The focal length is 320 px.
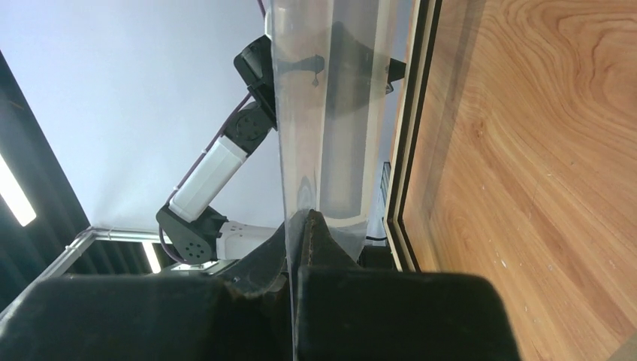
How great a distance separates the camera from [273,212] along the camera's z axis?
0.970 m

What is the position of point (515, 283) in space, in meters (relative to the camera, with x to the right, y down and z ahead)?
(0.145, 0.076, 0.231)

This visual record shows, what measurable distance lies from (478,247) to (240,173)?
0.712 m

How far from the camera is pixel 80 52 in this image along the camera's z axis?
2.440 feet

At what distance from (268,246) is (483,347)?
75mm

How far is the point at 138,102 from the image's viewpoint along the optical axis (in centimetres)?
80.6

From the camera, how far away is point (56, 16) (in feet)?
2.310

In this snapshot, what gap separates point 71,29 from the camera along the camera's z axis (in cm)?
71.8

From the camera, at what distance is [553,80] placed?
199 millimetres

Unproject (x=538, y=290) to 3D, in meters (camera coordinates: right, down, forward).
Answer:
(0.144, 0.072, 0.205)

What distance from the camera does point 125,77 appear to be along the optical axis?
77.2 cm

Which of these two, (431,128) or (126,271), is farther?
(126,271)

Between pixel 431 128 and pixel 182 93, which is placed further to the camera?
pixel 182 93

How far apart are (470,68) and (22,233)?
2.968 m

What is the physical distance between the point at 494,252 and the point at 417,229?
242 millimetres

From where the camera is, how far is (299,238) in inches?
4.13

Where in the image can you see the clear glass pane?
[300,112]
